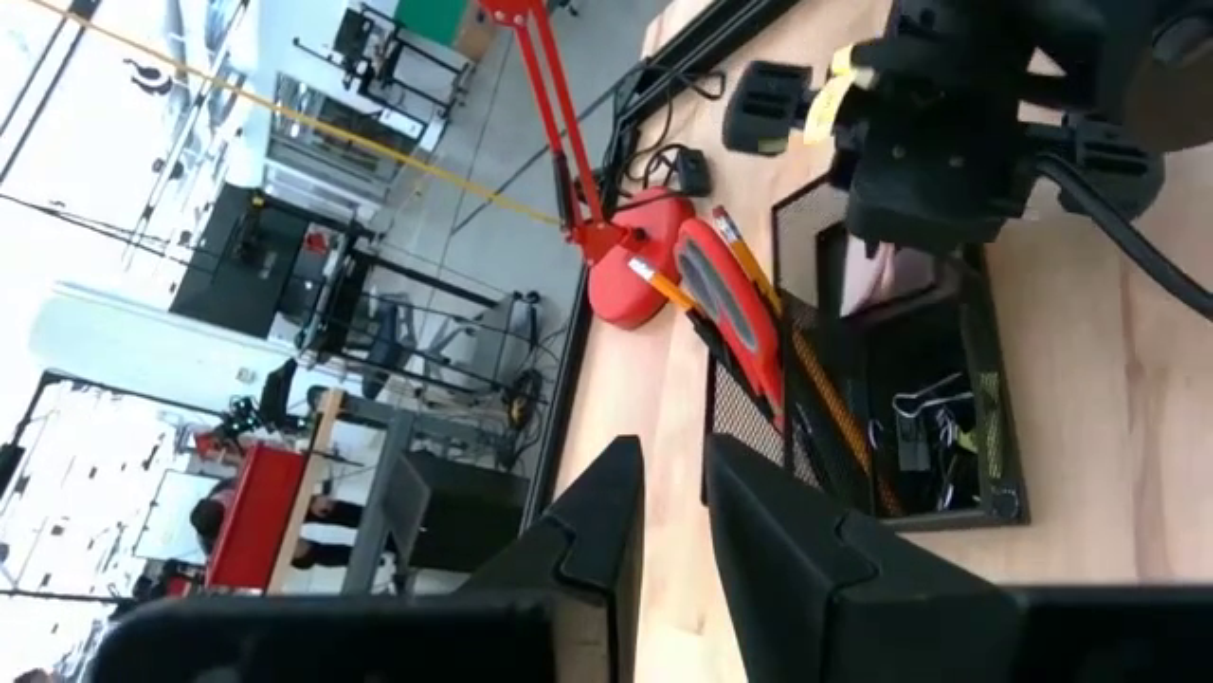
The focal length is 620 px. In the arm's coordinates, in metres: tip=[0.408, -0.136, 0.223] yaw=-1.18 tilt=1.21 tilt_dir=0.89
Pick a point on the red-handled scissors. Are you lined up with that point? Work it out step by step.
Red-handled scissors: at (736, 315)
Spot straight below the gripper: (1139, 620)
Error right in the image ~ -0.073 m
Error up in the image ~ 0.134 m
Image right, in the arm's axes = (cos(yaw), sin(yaw)) = (cos(-1.18), sin(-1.18)) = (0.381, -0.925)
Image up, in the arm's axes = (-sin(yaw), cos(yaw)) = (0.925, 0.381)
Move = error right * image right + error up * image up = -0.073 * (0.381, -0.925) + 0.134 * (0.925, 0.381) = (0.096, 0.119) m
Target = tip + move = (0.408, -0.136) + (0.096, 0.119) = (0.504, -0.017) m
Distance to move = sqrt(0.096**2 + 0.119**2) = 0.153 m
Lined up (within 0.02 m)? 0.153 >= 0.02, so no
